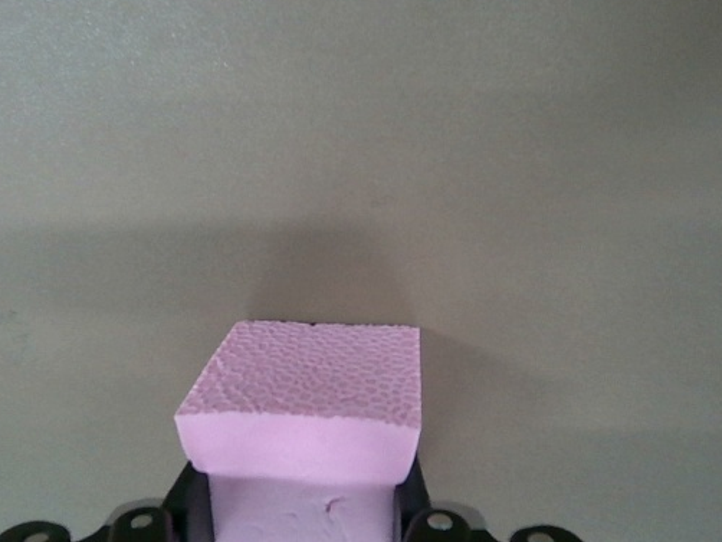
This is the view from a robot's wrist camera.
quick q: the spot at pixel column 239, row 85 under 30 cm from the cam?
Yes.
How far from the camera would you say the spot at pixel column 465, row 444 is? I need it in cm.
About 19.0 cm.
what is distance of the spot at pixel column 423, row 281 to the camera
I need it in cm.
About 17.9 cm.
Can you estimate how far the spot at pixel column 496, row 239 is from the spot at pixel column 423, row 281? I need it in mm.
About 26 mm.
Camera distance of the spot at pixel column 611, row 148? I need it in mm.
About 164 mm.
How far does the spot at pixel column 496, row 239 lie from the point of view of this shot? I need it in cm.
About 17.3 cm.
